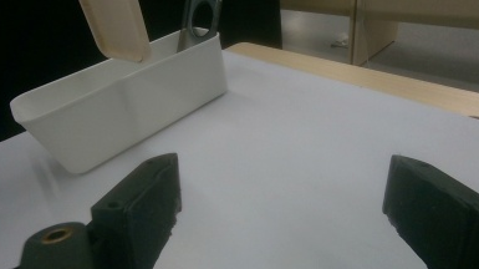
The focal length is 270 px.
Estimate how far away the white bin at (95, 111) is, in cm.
34.8
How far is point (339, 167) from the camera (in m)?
0.293
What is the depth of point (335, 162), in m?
0.300
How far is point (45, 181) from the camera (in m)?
0.353
